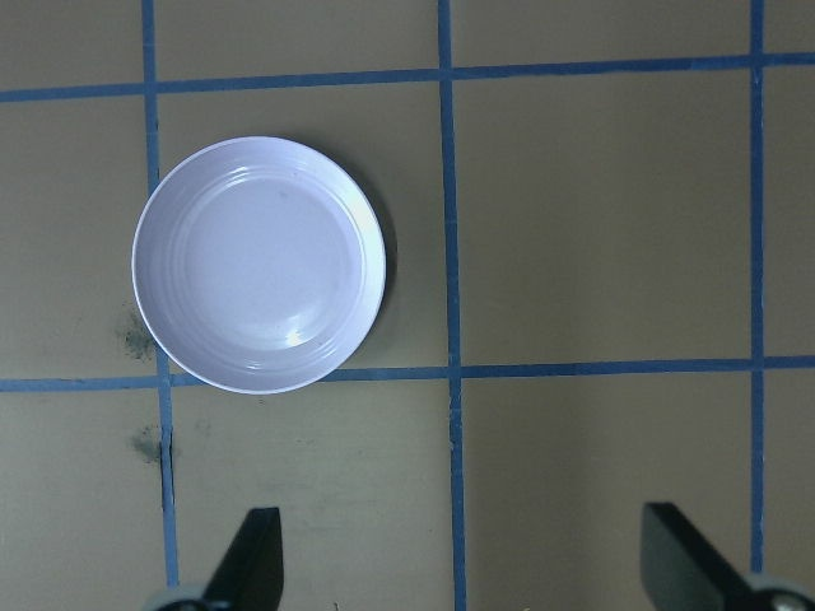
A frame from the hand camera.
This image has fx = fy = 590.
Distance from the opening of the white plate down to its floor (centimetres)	2
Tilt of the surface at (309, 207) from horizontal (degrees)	3
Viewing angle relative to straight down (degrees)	4
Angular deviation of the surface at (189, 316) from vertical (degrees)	65
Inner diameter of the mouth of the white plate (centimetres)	18
